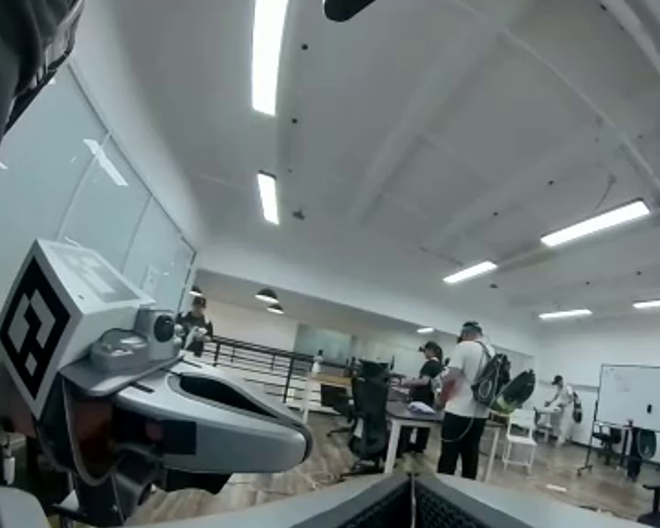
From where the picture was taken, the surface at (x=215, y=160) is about four hundred forty-four centimetres away.
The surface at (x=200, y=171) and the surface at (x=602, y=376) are seven hundred twenty-two centimetres apart.
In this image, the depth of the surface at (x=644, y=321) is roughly three hundred centimetres.
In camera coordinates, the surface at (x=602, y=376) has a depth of two hundred fifty-two centimetres.
